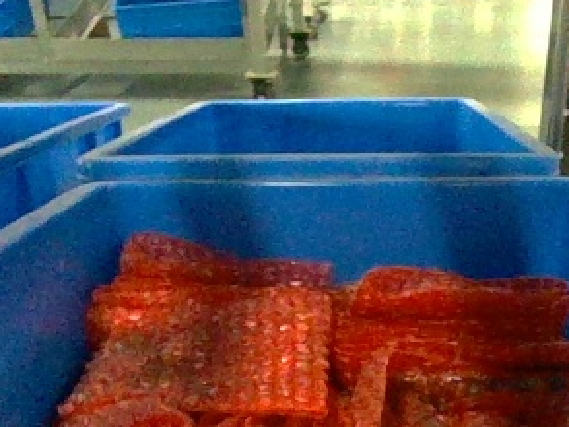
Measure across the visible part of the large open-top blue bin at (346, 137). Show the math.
Physical span ≈ 35.1 cm
Edges: (119, 140), (530, 136)
Apparent span = √((530 − 119)² + (140 − 136)²) = 411 px
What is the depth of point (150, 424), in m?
0.34
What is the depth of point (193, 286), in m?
0.50
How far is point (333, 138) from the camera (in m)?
0.99
